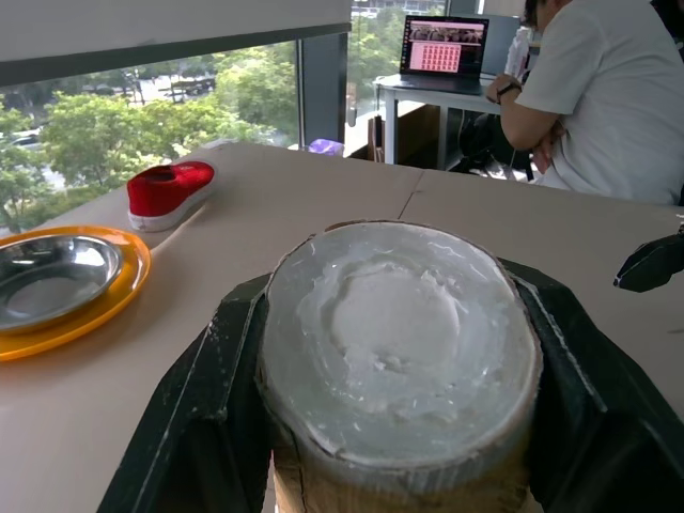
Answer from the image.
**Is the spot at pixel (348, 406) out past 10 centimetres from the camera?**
nope

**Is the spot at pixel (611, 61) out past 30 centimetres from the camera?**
yep

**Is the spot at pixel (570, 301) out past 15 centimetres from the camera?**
nope

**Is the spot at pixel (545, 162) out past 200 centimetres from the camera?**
nope

